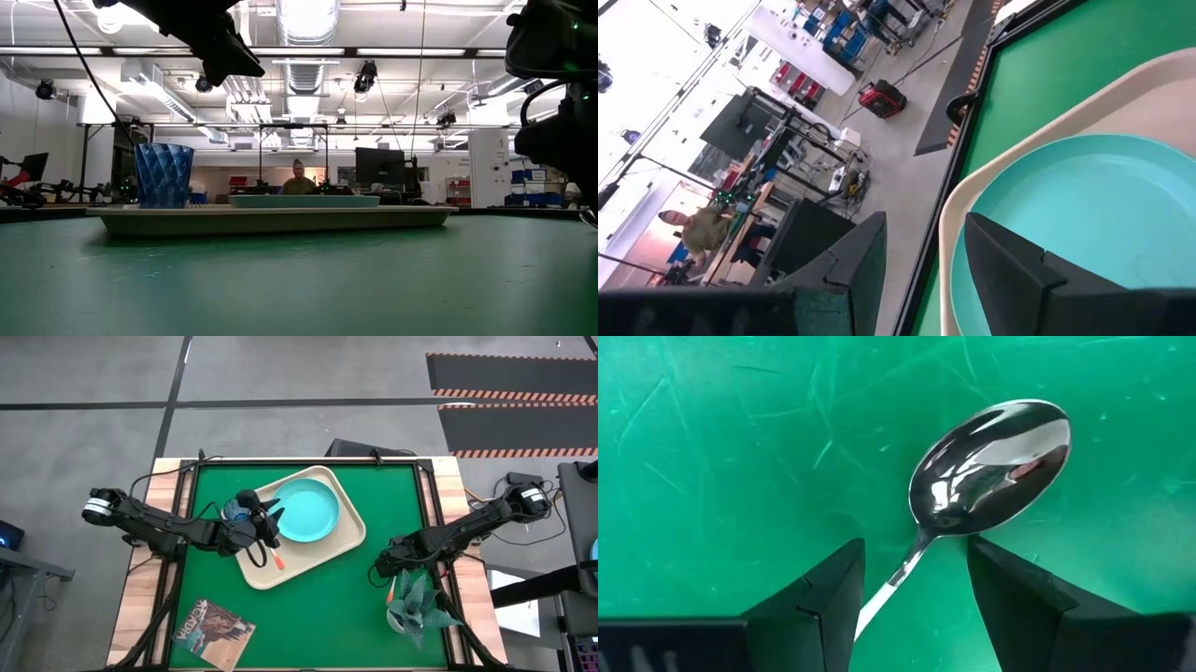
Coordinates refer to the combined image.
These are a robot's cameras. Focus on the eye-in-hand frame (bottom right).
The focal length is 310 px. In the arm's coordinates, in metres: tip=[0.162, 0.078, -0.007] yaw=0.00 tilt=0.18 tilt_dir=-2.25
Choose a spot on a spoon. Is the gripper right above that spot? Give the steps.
Spoon: at (991, 467)
Where the gripper would land: (924, 550)
Error right in the image ≈ 0.018 m
Error up in the image ≈ 0.034 m
Image right, in the arm's axes = (cos(yaw), sin(yaw)) = (cos(0.00), sin(0.00)) = (1.000, 0.000)
Image up, in the arm's axes = (-sin(yaw), cos(yaw)) = (0.000, 1.000)
Move = error right * image right + error up * image up = 0.018 * (1.000, 0.000) + 0.034 * (0.000, 1.000) = (0.018, 0.034) m
Target = tip + move = (0.162, 0.078) + (0.018, 0.034) = (0.180, 0.112) m
Distance to move = sqrt(0.018^2 + 0.034^2) = 0.038 m
Lined up (within 0.02 m)? 0.038 >= 0.02, so no
